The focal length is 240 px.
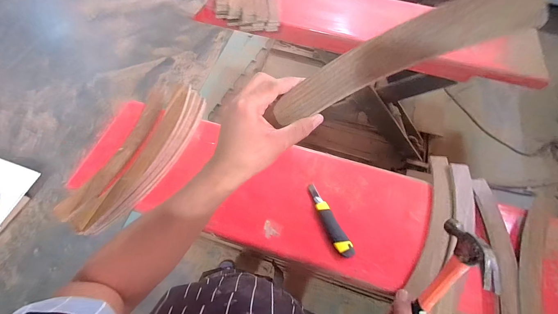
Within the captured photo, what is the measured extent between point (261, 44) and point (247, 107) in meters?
2.13

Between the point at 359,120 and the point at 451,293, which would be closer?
the point at 451,293

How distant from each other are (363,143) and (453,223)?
1.46 m

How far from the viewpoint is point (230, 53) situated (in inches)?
86.15

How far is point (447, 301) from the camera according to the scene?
20.27 inches

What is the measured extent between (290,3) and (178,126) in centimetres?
92.6

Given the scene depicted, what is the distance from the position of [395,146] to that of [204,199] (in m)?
1.56

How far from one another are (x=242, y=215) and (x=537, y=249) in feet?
2.36

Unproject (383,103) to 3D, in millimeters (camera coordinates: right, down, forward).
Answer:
(558, -288, 1310)

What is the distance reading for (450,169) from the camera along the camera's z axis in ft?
2.21

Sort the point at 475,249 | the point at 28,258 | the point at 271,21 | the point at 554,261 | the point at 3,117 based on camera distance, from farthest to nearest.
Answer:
the point at 3,117
the point at 28,258
the point at 271,21
the point at 554,261
the point at 475,249

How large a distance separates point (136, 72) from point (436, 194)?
2.33m

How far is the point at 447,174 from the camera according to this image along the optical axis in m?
0.67

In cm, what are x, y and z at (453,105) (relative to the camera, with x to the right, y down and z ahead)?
(129.2, -38.4, 181.5)

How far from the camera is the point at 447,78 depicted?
103.7cm

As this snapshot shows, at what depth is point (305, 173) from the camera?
0.68 m

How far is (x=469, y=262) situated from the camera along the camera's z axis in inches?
12.57

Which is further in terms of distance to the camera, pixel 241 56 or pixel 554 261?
pixel 241 56

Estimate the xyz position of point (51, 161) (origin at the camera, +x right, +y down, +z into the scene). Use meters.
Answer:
(-1.544, 0.032, 1.658)

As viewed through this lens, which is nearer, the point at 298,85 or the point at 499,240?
the point at 298,85

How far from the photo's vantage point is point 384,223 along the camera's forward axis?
0.62 meters

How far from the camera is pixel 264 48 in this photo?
86.32 inches

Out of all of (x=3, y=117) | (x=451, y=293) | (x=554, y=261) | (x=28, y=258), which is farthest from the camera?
(x=3, y=117)
